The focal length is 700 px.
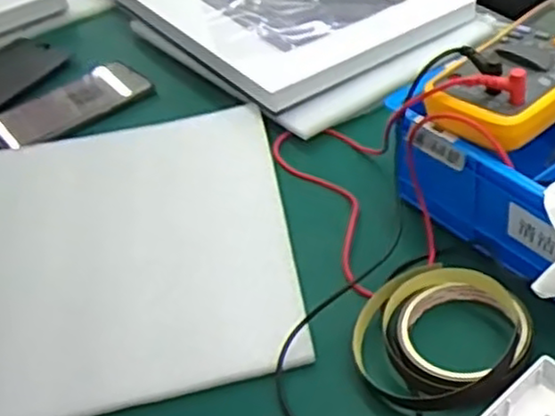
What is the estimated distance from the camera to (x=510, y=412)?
15.09 inches

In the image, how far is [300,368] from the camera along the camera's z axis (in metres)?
0.46

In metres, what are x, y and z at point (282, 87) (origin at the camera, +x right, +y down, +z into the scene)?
(0.009, -0.102, 0.653)

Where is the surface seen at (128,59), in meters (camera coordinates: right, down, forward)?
(-0.146, -0.149, 0.814)

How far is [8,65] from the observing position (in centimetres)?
80.4

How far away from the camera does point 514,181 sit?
455 mm

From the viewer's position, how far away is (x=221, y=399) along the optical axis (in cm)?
45.3

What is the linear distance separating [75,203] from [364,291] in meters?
0.26

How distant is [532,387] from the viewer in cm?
39.3

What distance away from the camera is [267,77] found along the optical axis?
0.67 metres

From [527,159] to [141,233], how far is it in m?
0.32

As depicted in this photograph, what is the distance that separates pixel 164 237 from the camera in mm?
573

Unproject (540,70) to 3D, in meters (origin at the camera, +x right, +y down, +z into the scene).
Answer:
(0.180, -0.095, 0.476)

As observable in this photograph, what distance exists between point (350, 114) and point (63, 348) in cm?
32.3

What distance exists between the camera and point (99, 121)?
0.72 meters

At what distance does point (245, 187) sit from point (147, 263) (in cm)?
10.2

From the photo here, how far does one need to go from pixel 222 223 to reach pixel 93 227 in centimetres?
9.9
